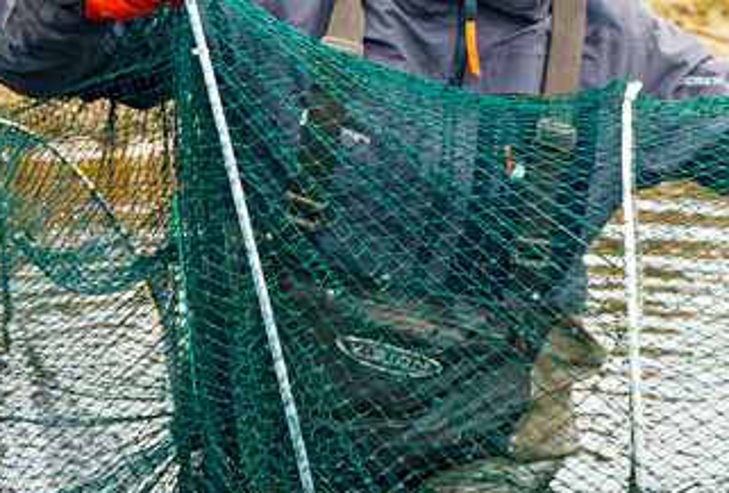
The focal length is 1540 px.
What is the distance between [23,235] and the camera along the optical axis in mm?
4284

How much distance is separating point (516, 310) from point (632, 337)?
38 centimetres

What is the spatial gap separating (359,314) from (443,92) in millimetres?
509

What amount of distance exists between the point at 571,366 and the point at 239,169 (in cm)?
84

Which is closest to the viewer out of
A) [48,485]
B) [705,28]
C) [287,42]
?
[287,42]

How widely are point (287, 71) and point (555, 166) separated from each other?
614mm

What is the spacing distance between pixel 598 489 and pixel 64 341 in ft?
4.48

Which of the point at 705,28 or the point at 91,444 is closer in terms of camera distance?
the point at 91,444

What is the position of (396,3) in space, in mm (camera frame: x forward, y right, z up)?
(3663, 77, 571)

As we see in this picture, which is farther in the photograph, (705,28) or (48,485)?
(705,28)

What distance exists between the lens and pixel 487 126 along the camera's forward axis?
333cm

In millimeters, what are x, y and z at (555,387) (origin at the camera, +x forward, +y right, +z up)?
(3381, 420, -311)

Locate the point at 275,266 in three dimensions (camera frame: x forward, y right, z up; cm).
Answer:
(334, -19, -4)

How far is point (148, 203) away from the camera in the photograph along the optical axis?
12.2 ft

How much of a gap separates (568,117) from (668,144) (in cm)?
25

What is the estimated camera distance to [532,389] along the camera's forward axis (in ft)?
11.3

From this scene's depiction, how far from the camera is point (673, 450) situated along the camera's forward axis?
3330 millimetres

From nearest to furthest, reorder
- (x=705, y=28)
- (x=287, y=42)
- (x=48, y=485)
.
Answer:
1. (x=287, y=42)
2. (x=48, y=485)
3. (x=705, y=28)

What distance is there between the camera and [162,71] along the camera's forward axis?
3567mm

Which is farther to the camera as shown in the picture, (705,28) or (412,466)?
(705,28)

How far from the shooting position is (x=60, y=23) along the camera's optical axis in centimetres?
336

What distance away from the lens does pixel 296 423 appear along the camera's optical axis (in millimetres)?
3117

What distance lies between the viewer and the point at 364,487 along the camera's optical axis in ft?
10.9
